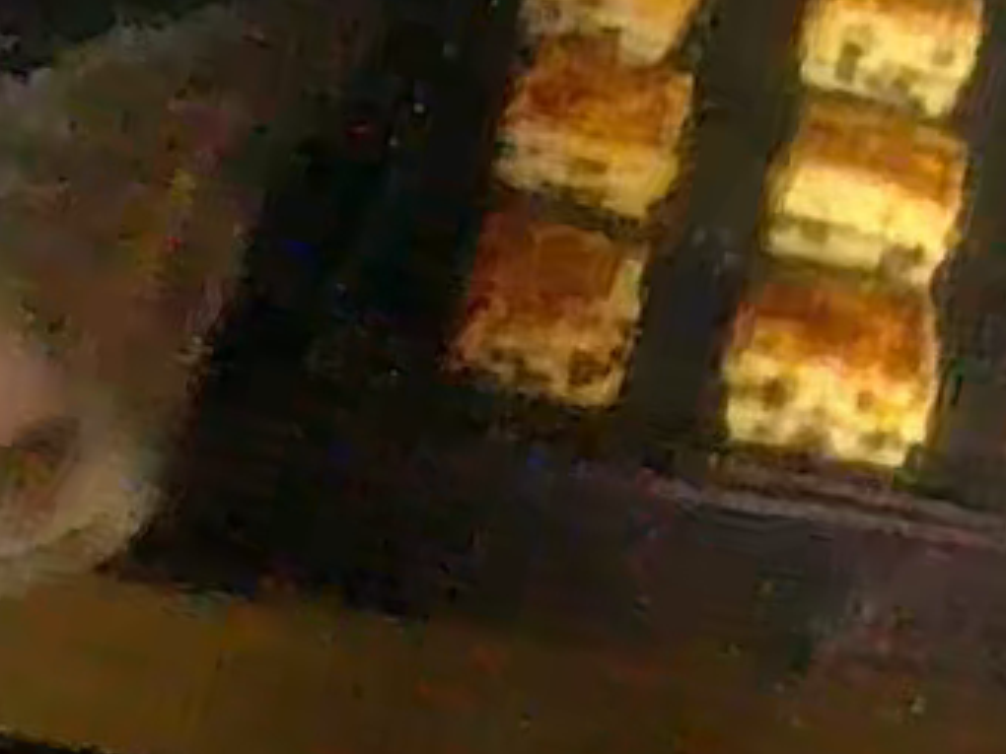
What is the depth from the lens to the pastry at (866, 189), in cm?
59.8
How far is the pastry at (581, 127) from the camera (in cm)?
60.7
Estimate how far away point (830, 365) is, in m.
0.531
